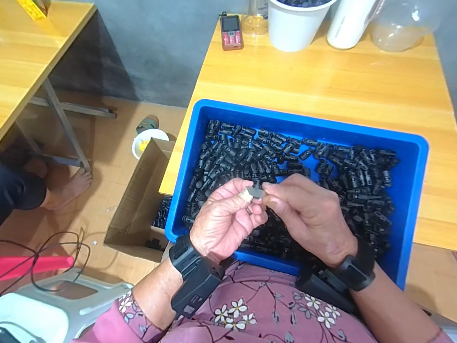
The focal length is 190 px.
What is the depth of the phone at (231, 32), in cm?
55.0
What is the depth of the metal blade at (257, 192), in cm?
26.9
